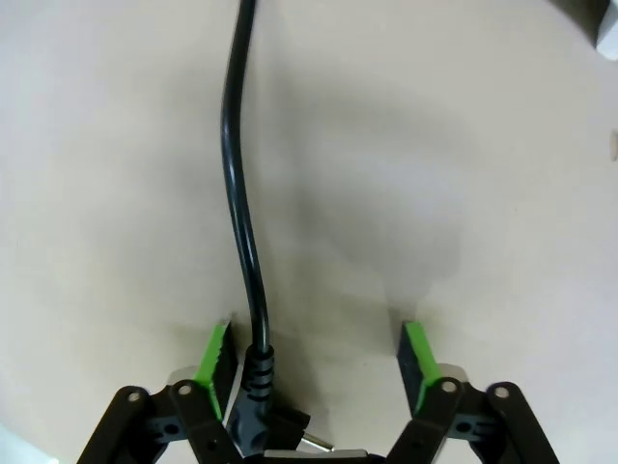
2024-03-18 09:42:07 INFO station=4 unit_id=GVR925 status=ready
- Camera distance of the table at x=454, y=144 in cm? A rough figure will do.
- Around 13 centimeters.
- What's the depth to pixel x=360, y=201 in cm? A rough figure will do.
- Around 14 centimeters.
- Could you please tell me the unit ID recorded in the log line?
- GVR925
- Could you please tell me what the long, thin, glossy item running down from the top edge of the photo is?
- It is a black cable.
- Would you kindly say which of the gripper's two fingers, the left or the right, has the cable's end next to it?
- The cable's end is next to the left finger.
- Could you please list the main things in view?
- A black cable with a plug, two black and green gripper fingers, and a pale surface.
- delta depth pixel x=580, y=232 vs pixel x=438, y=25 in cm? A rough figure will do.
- Around 2 centimeters.
